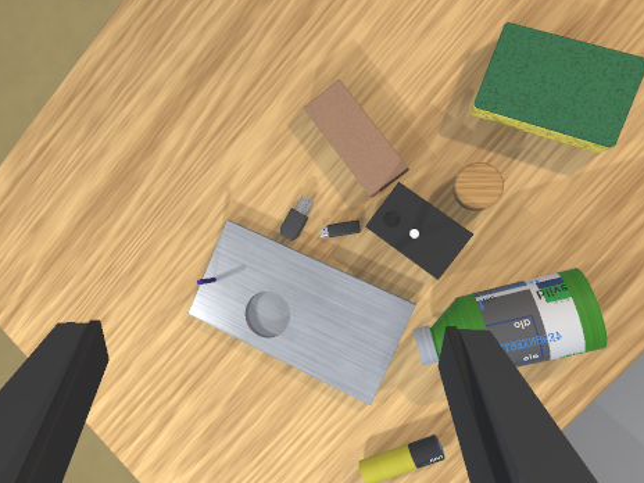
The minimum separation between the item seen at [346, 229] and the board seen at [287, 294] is 2 centimeters.
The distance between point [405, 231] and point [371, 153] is 8 centimeters.
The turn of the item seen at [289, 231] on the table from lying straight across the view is 60 degrees.
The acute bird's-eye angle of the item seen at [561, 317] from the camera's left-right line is 16 degrees.
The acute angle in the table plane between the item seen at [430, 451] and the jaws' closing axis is 24 degrees.
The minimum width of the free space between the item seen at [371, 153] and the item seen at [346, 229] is 2 centimeters.
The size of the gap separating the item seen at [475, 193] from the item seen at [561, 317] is 6 centimeters.
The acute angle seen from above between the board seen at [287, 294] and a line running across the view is 24 degrees.
